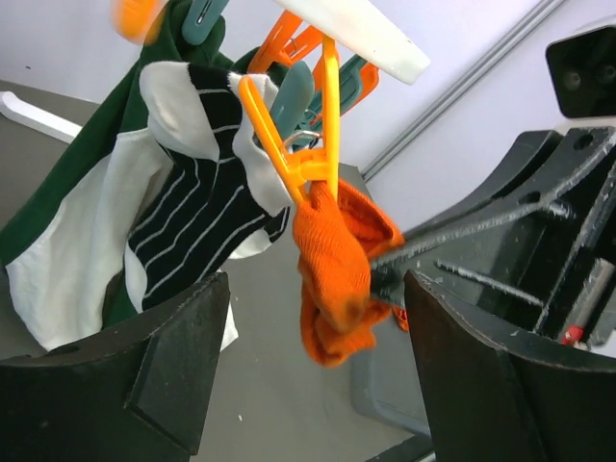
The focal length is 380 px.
orange sock (x, y) ... (x=332, y=260)
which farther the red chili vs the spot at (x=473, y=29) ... no red chili in this image
closer to camera (the spot at (x=393, y=336) vs the spot at (x=501, y=277)) ... the spot at (x=501, y=277)
the spot at (x=336, y=291) depth (from camera) ... 14.8 cm
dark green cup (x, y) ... not found
